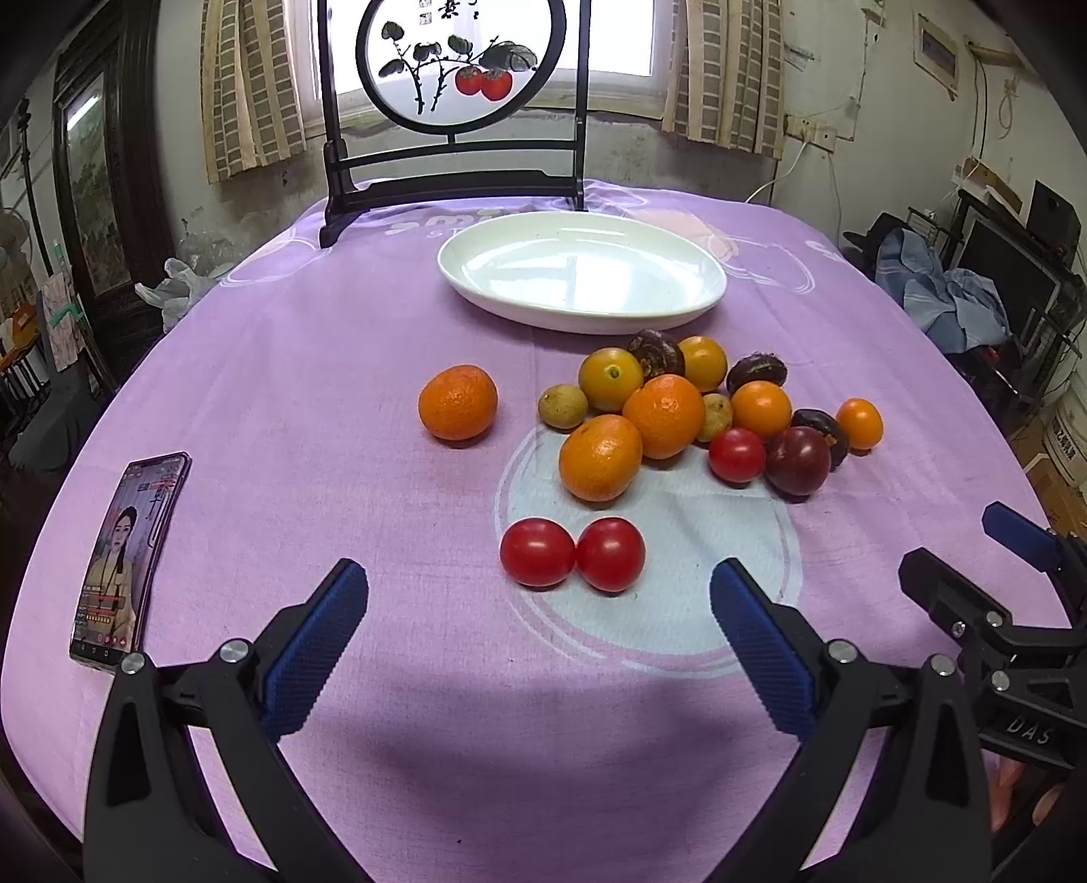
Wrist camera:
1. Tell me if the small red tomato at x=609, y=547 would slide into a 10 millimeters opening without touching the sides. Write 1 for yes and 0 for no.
0
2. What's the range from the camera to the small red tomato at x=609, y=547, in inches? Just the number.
6
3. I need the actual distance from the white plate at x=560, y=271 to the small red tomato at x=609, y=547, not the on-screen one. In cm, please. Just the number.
29
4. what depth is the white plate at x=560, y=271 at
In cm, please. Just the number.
37
